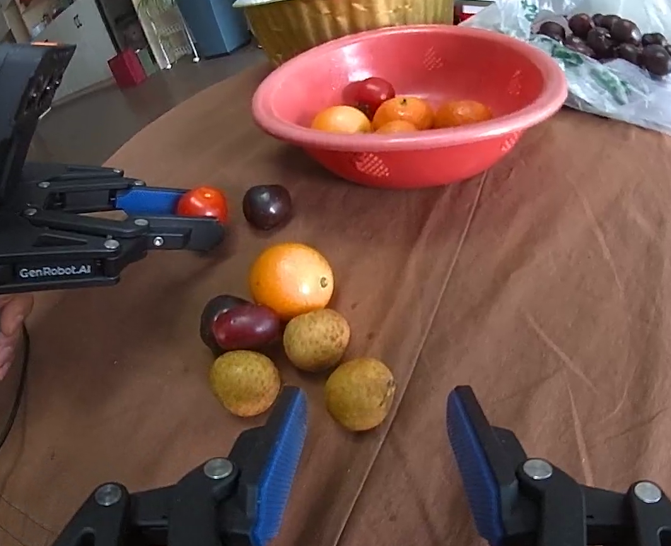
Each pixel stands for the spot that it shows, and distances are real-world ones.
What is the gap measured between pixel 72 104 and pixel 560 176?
14.154 feet

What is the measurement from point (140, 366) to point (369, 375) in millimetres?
129

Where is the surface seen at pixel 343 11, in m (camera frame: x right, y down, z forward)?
(0.001, -0.223, 0.274)

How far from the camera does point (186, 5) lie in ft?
6.30

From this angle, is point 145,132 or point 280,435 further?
point 145,132

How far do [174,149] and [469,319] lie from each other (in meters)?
0.31

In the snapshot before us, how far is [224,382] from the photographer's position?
0.14 meters

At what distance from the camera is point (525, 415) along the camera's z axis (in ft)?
0.42

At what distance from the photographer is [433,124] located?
8.90 inches

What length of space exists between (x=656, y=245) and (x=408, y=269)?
0.14 m

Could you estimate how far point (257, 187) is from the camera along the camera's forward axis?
221mm

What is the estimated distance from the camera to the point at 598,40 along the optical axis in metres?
0.24

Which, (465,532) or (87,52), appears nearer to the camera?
(465,532)

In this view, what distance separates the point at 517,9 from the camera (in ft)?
0.78

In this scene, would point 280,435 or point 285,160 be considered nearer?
point 280,435

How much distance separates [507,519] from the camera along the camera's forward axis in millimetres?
58

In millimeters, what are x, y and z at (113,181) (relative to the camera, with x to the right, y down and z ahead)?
(-138, -58, 208)

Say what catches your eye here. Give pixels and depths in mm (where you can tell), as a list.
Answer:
- reddish plum (246, 326): 150 mm
- clear plastic bag (601, 34)
